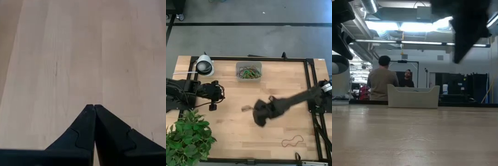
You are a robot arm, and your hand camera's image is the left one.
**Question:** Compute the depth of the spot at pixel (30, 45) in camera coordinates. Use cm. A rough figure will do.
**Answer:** Depth: 28 cm.

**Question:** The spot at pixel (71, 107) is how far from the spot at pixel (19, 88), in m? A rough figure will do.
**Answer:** It comes to 0.08 m.

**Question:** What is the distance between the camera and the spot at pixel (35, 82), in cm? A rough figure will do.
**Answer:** Estimated at 25 cm.

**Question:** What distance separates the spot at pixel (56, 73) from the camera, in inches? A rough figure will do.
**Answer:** I'd estimate 10 in.

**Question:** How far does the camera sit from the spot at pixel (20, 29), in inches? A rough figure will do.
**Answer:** 12 in, roughly.

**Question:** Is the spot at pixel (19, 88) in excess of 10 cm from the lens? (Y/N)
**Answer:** Y

